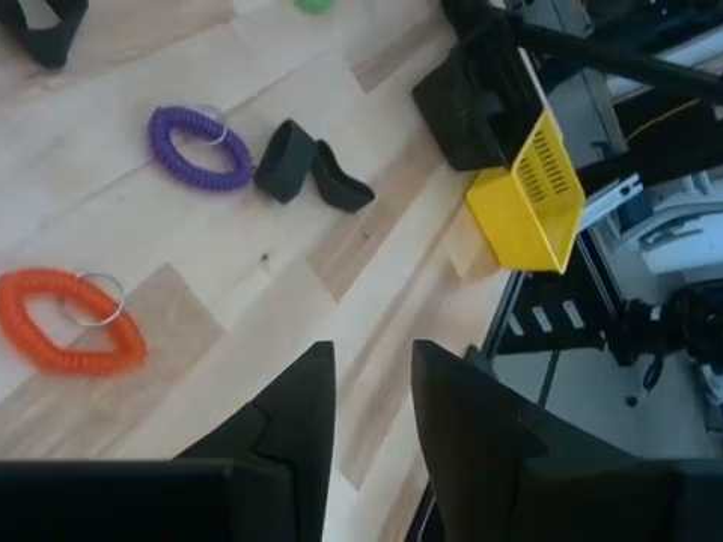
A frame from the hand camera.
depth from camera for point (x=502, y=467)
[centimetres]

6.4 cm

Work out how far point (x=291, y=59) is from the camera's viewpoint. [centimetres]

33.1 cm

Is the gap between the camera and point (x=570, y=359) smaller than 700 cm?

yes

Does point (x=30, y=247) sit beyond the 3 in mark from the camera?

yes

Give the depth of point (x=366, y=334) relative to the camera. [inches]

13.0 in

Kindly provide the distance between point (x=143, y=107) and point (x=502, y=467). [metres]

0.244 m

